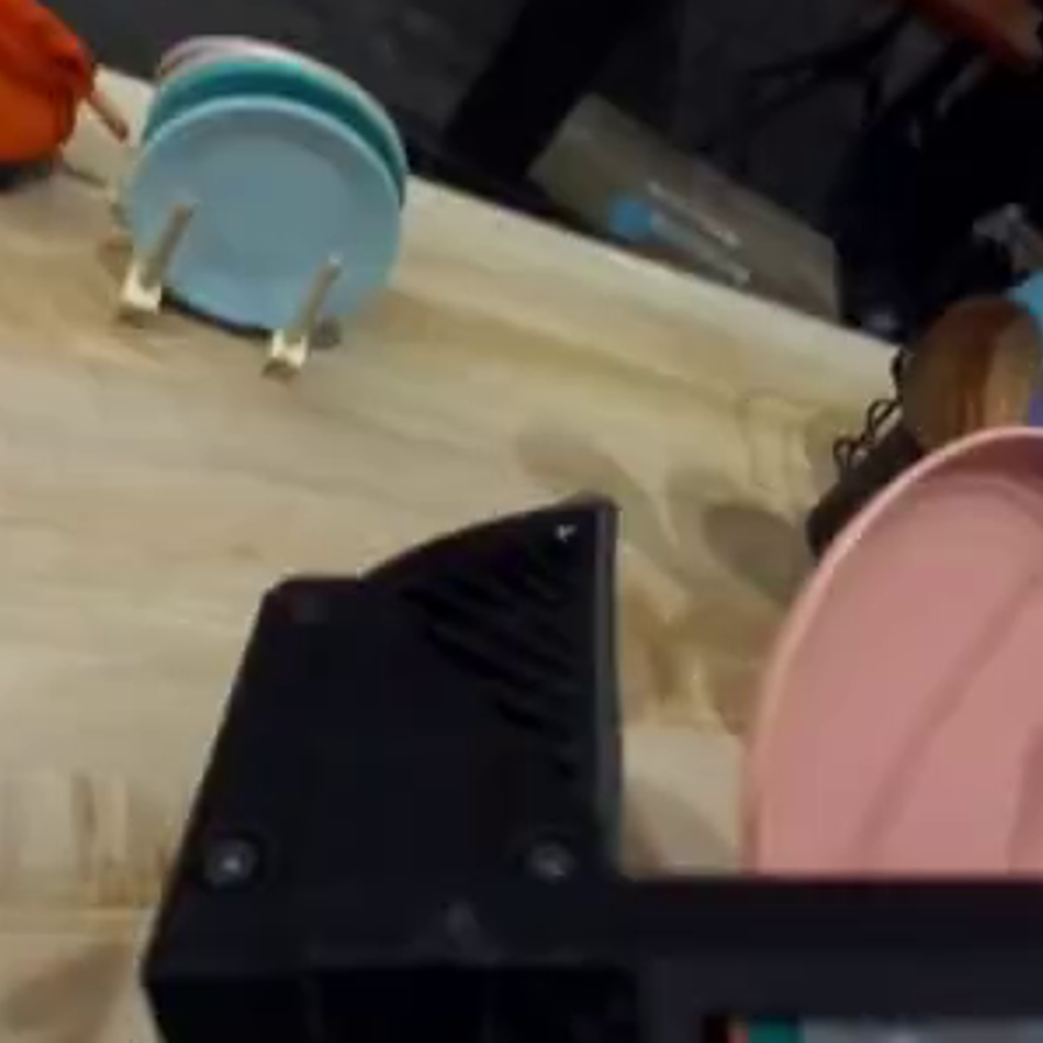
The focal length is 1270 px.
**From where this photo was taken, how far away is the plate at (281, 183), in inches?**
21.4

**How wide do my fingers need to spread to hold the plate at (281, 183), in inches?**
4.5

